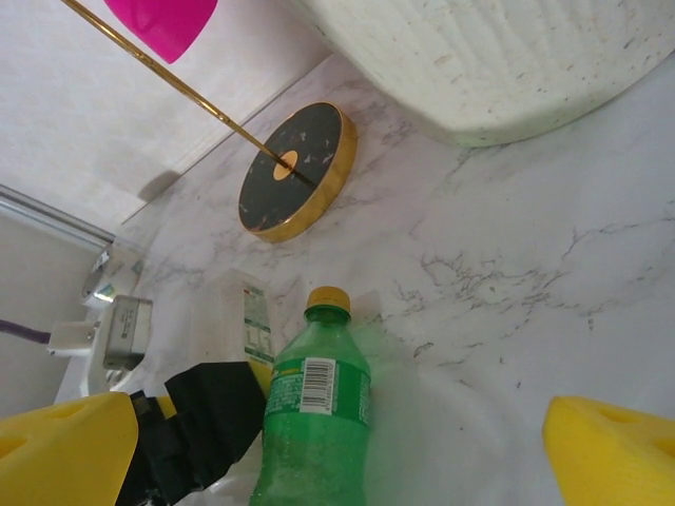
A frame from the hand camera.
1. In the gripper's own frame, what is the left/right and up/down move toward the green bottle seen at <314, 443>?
1.3 cm to the left / 10.4 cm down
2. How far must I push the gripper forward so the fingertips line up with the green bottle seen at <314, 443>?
approx. 8.3 cm
